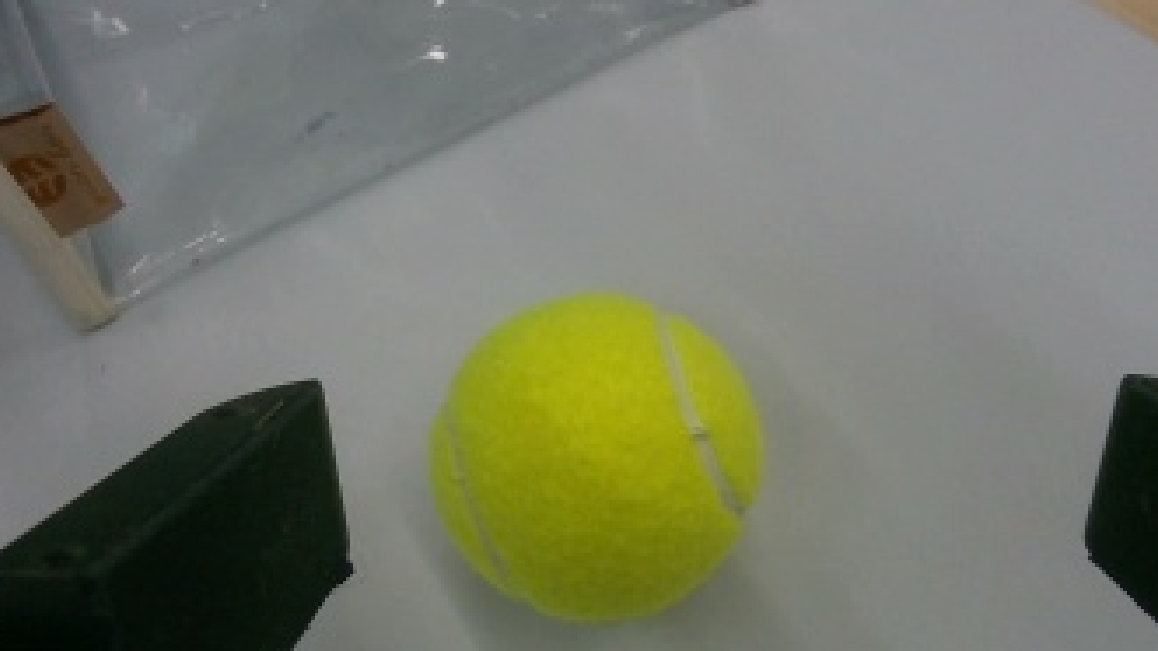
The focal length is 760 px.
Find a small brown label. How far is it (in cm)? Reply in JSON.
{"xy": [47, 169], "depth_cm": 18.7}
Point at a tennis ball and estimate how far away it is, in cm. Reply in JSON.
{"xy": [599, 456], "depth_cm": 13.0}
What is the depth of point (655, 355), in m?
0.138
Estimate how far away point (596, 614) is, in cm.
14.5
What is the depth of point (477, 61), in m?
0.269
